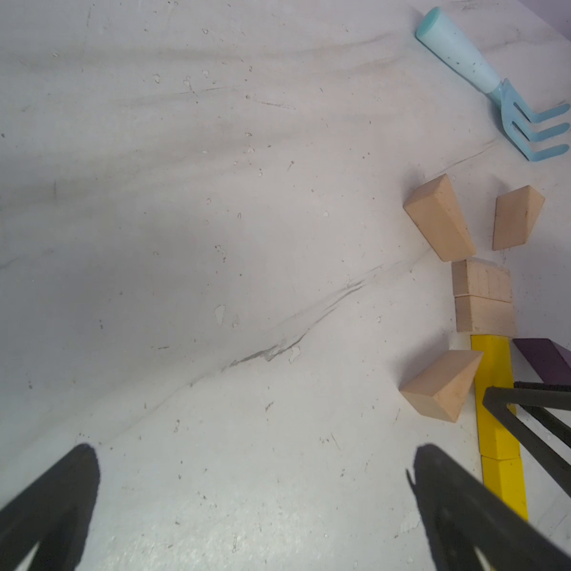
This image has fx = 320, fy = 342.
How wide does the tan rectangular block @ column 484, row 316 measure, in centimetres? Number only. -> 3
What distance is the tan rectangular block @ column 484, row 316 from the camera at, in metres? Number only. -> 0.27
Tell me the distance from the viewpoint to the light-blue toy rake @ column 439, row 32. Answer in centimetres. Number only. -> 30
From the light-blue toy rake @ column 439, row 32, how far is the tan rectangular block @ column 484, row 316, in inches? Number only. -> 10
